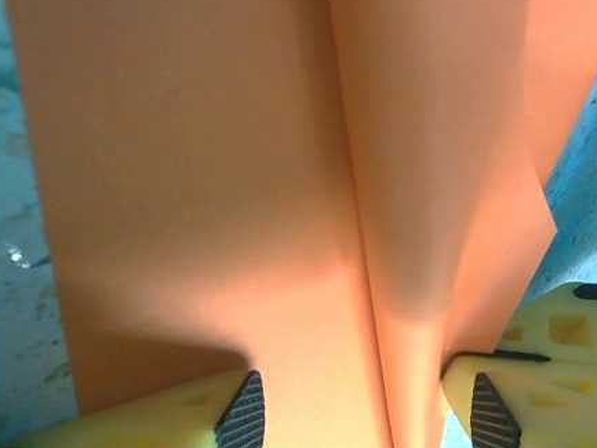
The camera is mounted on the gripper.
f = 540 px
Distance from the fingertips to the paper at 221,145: 2 inches.
